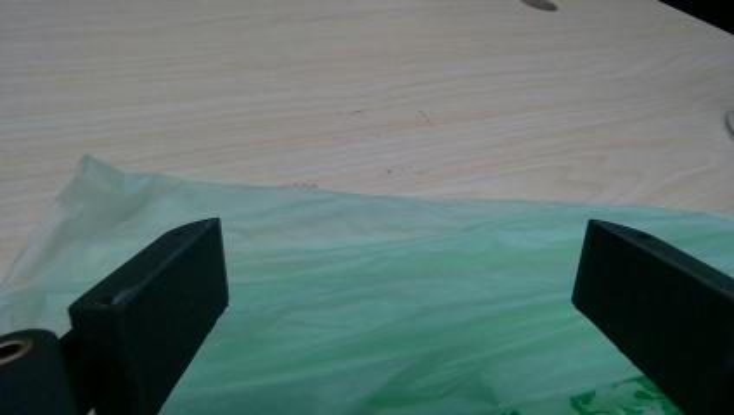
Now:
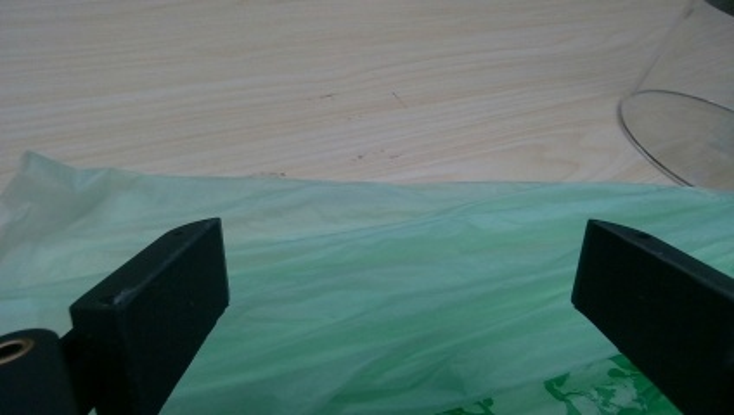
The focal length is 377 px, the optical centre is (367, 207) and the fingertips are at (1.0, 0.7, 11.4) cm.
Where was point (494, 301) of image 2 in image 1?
[523, 316]
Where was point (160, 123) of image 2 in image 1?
[200, 132]
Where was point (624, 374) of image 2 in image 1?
[650, 396]
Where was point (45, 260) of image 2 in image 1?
[95, 257]
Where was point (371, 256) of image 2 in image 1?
[401, 268]
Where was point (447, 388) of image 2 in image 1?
[478, 397]
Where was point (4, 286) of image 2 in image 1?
[58, 280]
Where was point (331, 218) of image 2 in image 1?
[362, 230]
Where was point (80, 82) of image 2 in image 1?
[127, 91]
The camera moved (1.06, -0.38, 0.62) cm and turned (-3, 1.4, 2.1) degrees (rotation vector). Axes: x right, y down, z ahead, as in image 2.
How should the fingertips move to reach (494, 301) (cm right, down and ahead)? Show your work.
Same point in image 1: (523, 316)
Lens distortion: small
With the camera's turn undone = (523, 316) rotated by (3, -1.4, -2.1) degrees = (514, 289)
Parallax in x = 514 − 494 = 20 px
Pixels from centre = 514 − 367 = 147 px
Depth = (focal length × move right − pixels from centre × move ahead) ÷ parallax = (377 × 1.06 − 147 × 0.62) ÷ 20 = (399.62 − 91.14) ÷ 20 = 308.48 ÷ 20 = 15.4 cm
Right of the camera = (x − centre x) × depth ÷ focal length = (494 − 367) × 15.4 ÷ 377 = 5.2 cm
Down from the camera = (y − centre y) × depth ÷ focal length = (301 − 207) × 15.4 ÷ 377 = 3.8 cm
Offset = (right, down, depth) − fingertips = (5.2, 3.8, 15.4) − (1.0, 0.7, 11.4) = (4.2, 3.1, 4.0) cm
Between the fingers? no
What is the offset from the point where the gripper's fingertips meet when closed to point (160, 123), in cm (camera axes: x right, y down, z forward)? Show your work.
Same point in image 1: (200, 132)
Lens distortion: small
With the camera's turn undone = (200, 132) rotated by (3, -1.4, -2.1) degrees = (184, 117)
Parallax in x = 184 − 160 = 24 px
Pixels from centre = 184 − 367 = -183 px
Depth = (focal length × move right − pixels from centre × move ahead) ÷ parallax = (377 × 1.06 − (-183) × 0.62) ÷ 24 = (399.62 − (-113.46)) ÷ 24 = 513.08 ÷ 24 = 21.4 cm
Right of the camera ≈ -11.9 cm
Down from the camera ≈ -4.8 cm
Offset = (right, down, depth) − fingertips = (-11.9, -4.8, 21.4) − (1.0, 0.7, 11.4) = (-12.9, -5.5, 10.0) cm
Between the fingers? no
